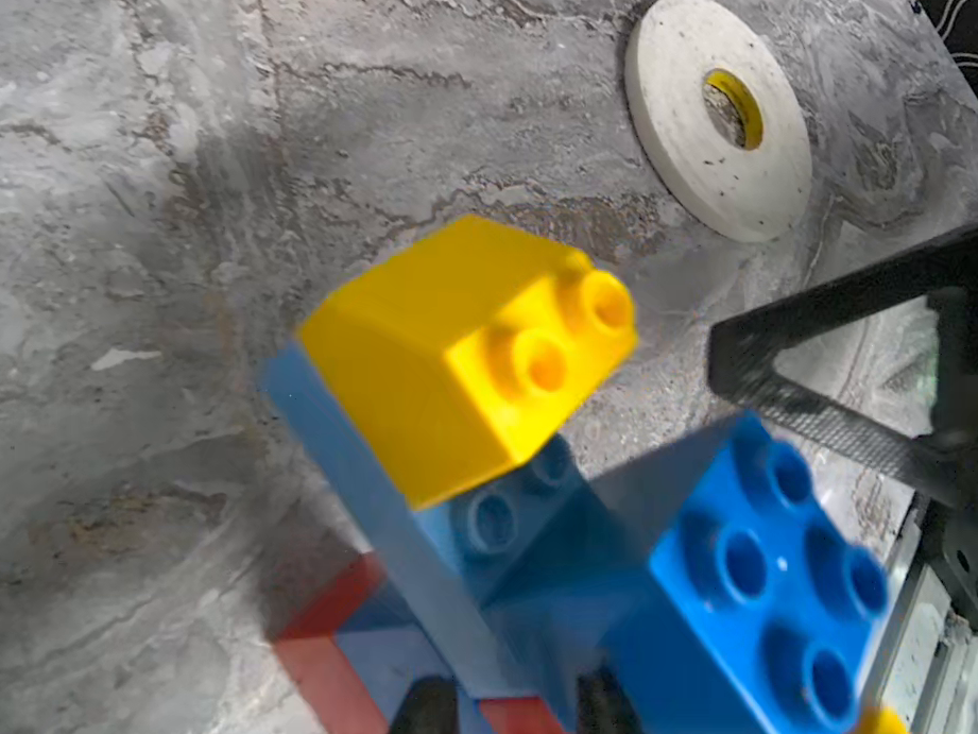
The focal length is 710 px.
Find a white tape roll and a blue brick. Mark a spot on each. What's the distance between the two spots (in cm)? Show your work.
White tape roll: pixel (742, 183), depth ≈ 33.1 cm
Blue brick: pixel (700, 581), depth ≈ 8.6 cm
Offset across the image ≈ 11.9 cm
Depth offset = 33.1 − 8.6 = 24.5 cm
Total distance = √(offset across the image² + depth offset²) = √(11.9² + 24.5²) = 27.2 cm
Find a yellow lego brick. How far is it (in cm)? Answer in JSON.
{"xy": [466, 342], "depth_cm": 9.0}
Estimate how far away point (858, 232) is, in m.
0.40
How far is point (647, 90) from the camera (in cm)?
31.4
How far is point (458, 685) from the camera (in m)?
0.12
